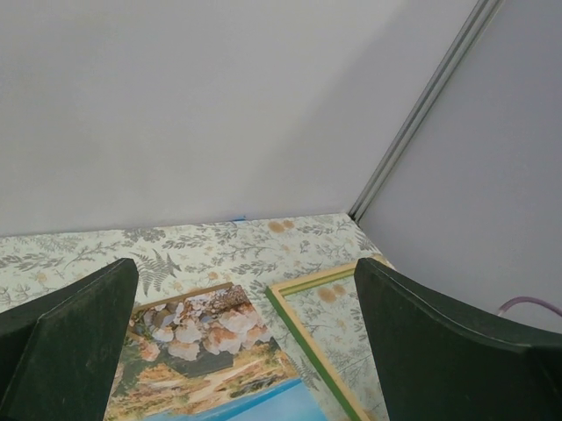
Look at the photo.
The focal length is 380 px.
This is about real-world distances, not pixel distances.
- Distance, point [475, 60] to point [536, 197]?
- approximately 0.310 metres
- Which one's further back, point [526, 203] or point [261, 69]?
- point [526, 203]
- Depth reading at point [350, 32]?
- approximately 0.664 metres
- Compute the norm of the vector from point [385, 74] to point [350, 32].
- approximately 0.150 metres
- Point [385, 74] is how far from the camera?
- approximately 0.779 metres
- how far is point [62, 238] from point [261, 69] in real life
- approximately 0.444 metres
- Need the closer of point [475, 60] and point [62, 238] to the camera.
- point [62, 238]
